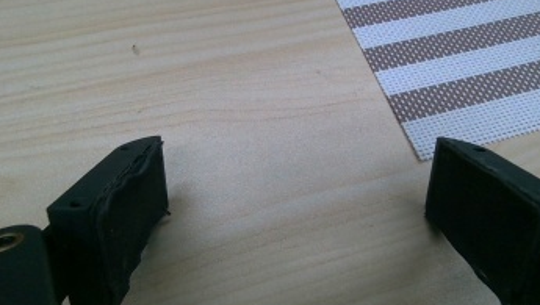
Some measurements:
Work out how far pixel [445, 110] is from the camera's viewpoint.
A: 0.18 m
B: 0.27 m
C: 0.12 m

C

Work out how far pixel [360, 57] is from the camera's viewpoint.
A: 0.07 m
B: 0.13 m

B

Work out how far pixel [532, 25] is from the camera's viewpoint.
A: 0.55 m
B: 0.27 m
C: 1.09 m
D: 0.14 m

D

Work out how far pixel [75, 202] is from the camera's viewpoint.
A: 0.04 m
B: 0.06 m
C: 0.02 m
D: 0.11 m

B

